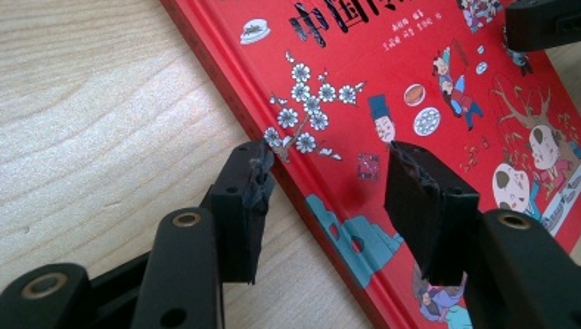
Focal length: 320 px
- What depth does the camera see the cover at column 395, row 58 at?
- 5.2 inches
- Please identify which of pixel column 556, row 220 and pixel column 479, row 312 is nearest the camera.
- pixel column 479, row 312
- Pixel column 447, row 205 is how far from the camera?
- 2.5 inches
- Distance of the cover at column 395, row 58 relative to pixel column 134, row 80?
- 3.9 inches
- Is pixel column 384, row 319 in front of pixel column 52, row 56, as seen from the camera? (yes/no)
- no
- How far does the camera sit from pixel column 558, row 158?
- 6.6 inches
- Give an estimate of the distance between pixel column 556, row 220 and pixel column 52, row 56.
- 8.8 inches
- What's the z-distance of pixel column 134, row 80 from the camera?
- 4.0 inches
